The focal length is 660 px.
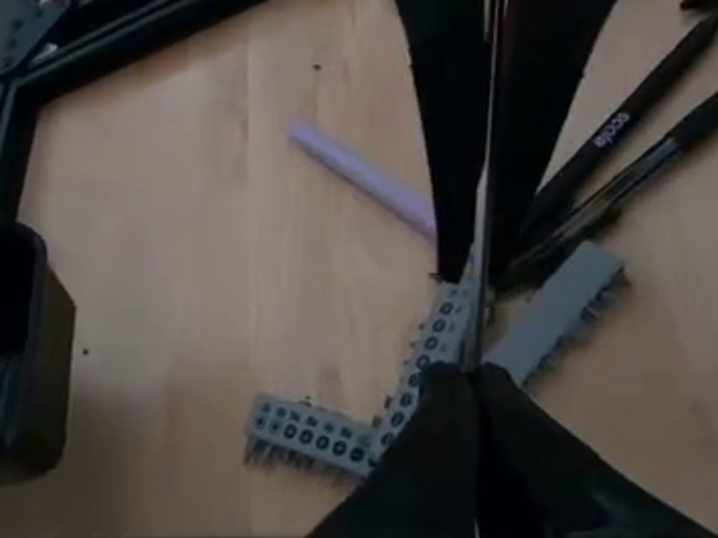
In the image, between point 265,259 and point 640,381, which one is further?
point 265,259

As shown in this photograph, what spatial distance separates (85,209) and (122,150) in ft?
0.14

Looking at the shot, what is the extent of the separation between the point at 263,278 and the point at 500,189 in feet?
0.71

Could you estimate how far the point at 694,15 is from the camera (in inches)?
10.70

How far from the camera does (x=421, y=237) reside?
284 mm

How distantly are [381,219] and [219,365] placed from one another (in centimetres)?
9.8

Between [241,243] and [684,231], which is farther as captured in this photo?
[241,243]

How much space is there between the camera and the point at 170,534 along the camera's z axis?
0.27 m

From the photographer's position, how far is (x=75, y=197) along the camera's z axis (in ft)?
1.35

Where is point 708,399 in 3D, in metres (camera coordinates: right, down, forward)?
(0.114, 0.042, 0.202)

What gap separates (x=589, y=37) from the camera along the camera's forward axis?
0.320 feet

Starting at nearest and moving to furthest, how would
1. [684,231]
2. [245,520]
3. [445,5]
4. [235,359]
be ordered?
[445,5] < [684,231] < [245,520] < [235,359]

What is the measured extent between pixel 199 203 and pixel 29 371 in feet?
0.46

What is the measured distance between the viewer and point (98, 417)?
1.052 ft

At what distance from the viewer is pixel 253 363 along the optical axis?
29.3 centimetres

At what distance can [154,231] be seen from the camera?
0.36 m

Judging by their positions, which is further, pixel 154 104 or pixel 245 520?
pixel 154 104

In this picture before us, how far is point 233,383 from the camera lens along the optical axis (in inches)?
11.55

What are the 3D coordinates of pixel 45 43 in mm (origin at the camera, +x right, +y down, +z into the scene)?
(-217, -157, 479)

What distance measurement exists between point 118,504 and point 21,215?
22.0 cm

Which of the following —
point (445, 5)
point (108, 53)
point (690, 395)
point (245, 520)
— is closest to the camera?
point (445, 5)

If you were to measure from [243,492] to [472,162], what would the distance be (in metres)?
0.20

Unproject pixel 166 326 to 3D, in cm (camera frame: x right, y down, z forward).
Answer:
(-9.3, 2.8, 32.8)
